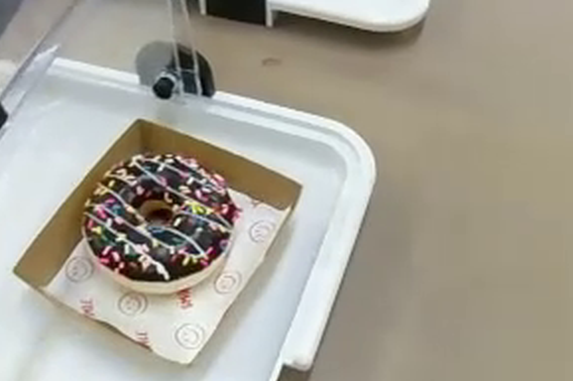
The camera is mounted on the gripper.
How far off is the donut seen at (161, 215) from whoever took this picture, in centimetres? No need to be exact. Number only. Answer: 46
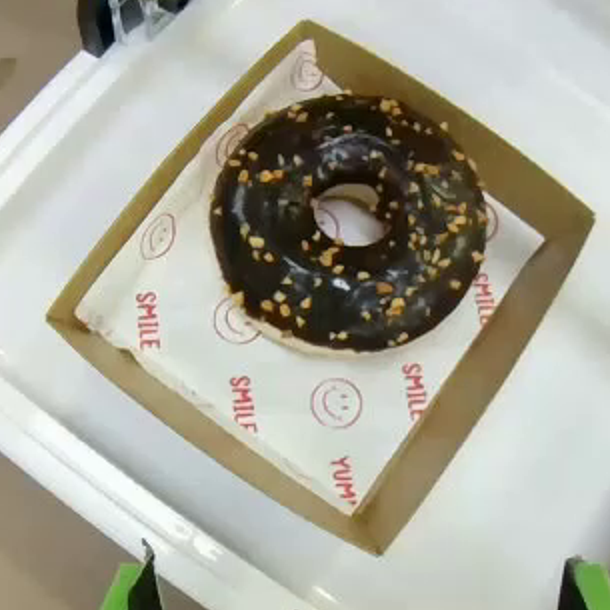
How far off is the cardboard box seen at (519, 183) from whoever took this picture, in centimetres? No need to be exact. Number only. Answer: 25
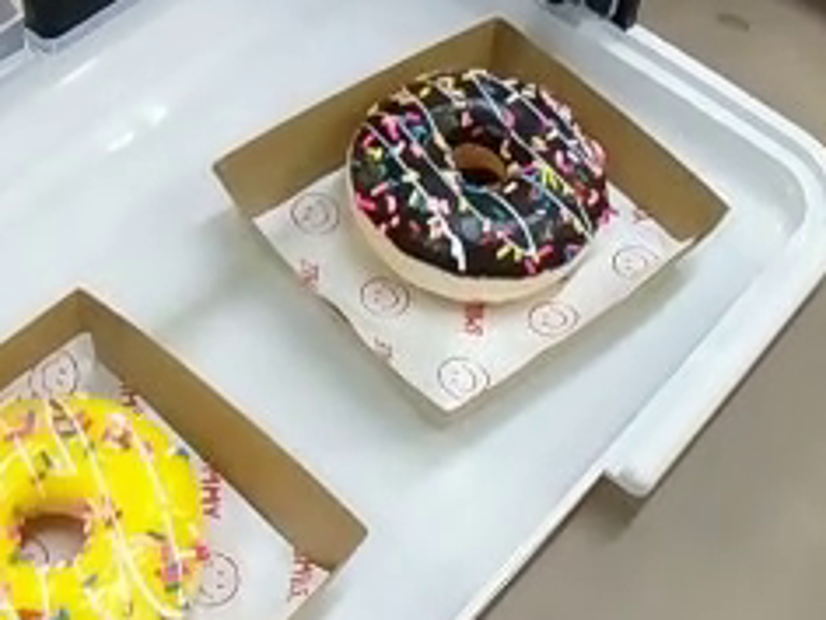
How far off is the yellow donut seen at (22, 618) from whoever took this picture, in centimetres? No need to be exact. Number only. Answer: 33
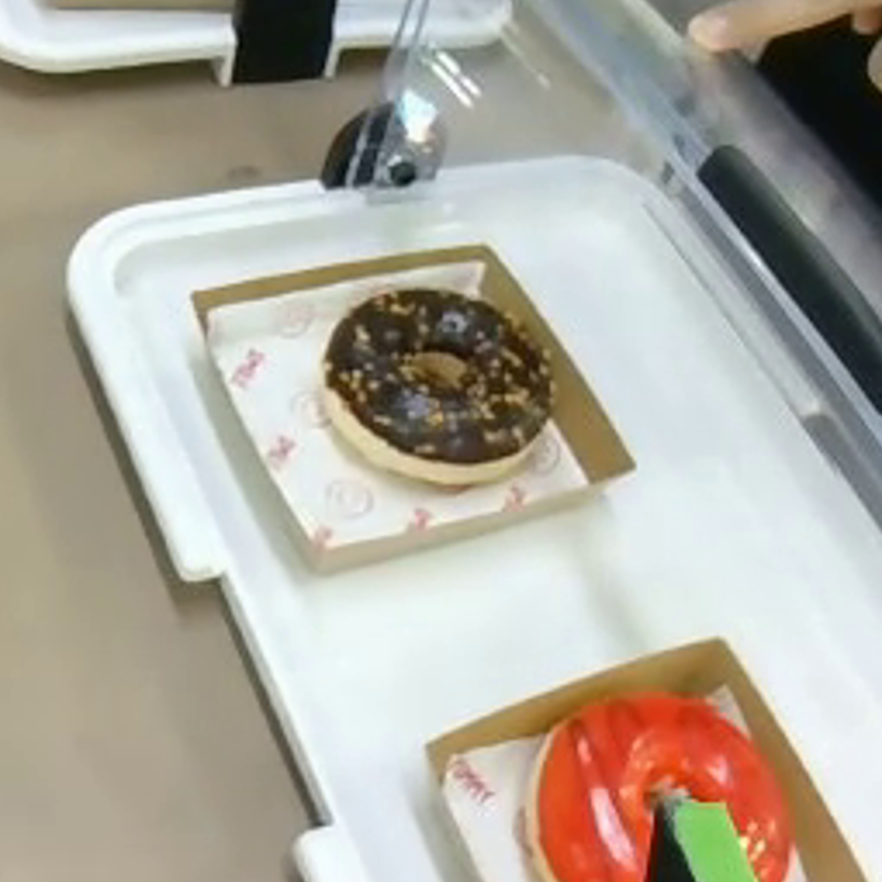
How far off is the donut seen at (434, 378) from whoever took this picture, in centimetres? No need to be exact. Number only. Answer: 50
